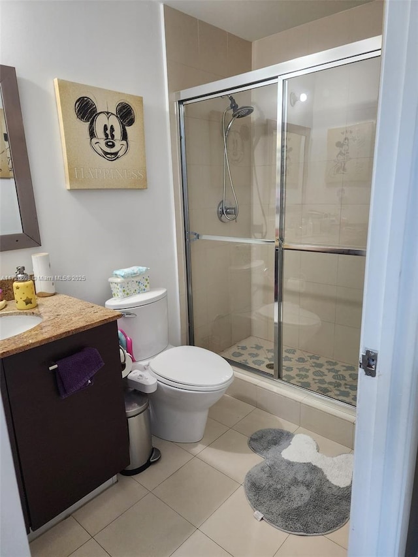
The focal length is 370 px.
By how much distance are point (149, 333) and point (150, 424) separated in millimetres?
489

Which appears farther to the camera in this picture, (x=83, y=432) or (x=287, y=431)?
(x=287, y=431)

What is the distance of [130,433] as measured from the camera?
5.92ft

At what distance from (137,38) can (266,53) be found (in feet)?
3.65

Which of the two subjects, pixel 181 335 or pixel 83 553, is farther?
pixel 181 335

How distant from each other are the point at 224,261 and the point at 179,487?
1547mm

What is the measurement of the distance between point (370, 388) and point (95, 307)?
47.1 inches

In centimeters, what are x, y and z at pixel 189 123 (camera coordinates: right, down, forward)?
(-13, -104, 248)

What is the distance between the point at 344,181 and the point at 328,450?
1631 mm

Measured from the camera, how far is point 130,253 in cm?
229

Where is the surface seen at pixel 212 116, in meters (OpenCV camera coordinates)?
(0.02, -1.10, 2.50)

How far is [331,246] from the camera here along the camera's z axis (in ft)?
6.77

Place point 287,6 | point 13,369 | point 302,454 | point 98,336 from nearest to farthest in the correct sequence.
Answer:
point 13,369 < point 98,336 < point 302,454 < point 287,6

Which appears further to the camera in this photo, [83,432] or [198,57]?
[198,57]

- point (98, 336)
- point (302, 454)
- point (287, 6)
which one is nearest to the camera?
point (98, 336)

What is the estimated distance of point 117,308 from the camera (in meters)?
1.99

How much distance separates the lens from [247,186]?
283 cm

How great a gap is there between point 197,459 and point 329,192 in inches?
72.6

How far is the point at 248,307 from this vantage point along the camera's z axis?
295 cm

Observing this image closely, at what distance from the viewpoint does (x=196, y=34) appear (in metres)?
2.42

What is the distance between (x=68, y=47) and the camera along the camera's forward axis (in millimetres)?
1844

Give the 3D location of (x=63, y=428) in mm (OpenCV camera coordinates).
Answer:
(-576, 593, 1463)

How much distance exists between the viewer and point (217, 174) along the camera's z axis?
8.77 feet
